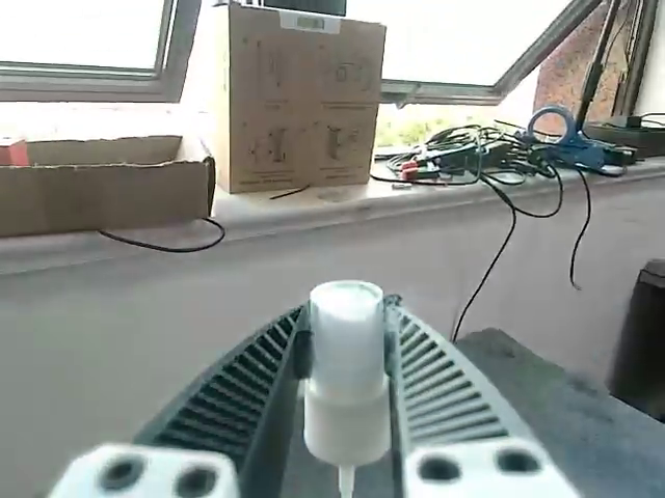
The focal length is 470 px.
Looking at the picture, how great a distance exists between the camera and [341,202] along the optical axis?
21.01 inches

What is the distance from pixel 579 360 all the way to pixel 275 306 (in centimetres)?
83.3

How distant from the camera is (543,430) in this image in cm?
58.6

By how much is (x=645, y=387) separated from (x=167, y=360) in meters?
1.168

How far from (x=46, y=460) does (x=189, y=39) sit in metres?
0.708

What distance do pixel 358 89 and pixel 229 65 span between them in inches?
6.28

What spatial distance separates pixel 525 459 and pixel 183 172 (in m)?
0.353

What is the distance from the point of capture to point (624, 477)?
0.517 metres

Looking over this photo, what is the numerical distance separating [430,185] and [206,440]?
0.585 metres

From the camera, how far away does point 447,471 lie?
7.5cm

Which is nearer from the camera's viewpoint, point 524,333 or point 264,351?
point 264,351

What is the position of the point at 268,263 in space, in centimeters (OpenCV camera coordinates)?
(-7.2, 1.6, 52.3)

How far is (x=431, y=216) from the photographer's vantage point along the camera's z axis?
647mm

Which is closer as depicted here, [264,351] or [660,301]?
[264,351]

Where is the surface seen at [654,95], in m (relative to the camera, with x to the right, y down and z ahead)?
(0.981, -0.466, 1.431)

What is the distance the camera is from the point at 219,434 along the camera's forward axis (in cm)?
8.7

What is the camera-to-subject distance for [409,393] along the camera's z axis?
3.79 inches

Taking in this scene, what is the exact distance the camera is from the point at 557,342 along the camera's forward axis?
0.976 m

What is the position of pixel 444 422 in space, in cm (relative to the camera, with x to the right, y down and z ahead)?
(2.1, 3.2, 8.8)

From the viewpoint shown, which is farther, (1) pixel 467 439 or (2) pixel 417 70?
(2) pixel 417 70

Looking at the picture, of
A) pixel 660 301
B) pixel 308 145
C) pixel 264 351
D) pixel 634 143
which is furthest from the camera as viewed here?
pixel 660 301

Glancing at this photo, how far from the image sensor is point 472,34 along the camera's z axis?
3.888 ft

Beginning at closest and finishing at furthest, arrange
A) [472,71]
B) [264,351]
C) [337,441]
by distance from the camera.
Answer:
[264,351] → [337,441] → [472,71]
